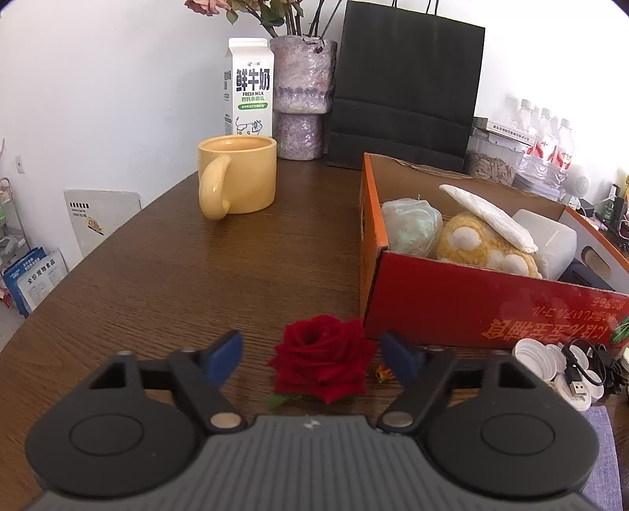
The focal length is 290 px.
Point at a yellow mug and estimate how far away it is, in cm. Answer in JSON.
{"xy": [236, 177], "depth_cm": 29.9}
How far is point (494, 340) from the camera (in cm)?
17.6
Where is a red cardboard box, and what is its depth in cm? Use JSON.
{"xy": [464, 303], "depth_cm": 16.0}
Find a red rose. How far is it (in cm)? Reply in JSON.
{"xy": [323, 357], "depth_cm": 14.0}
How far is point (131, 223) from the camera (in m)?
0.299
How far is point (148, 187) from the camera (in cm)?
73.2
